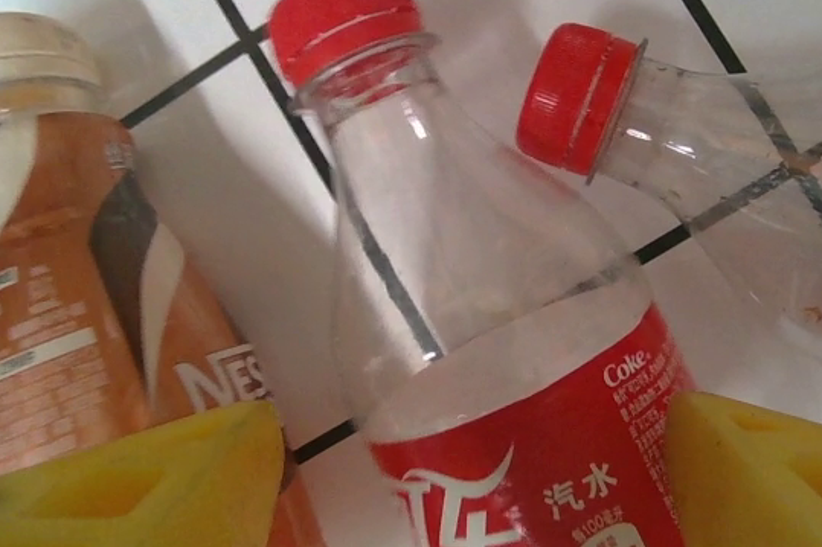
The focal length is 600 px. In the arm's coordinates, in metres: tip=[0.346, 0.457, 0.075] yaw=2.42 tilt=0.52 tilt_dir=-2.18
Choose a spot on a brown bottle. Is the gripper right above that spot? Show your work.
Brown bottle: at (60, 291)
Spot straight below the gripper: (470, 428)
Error right in the image ≈ -0.078 m
Error up in the image ≈ 0.021 m
Image right, in the arm's axes = (cos(yaw), sin(yaw)) = (cos(2.42), sin(2.42)) = (-0.751, 0.661)
Image up, in the arm's axes = (-sin(yaw), cos(yaw)) = (-0.661, -0.751)
Move = error right × image right + error up × image up = -0.078 × (-0.751, 0.661) + 0.021 × (-0.661, -0.751) = (0.045, -0.067) m
Target = tip + move = (0.346, 0.457) + (0.045, -0.067) = (0.391, 0.390) m
Length of the move = √(0.045² + (-0.067)²) = 0.081 m
Lined up (within 0.02 m)? 0.081 ≥ 0.02, so no
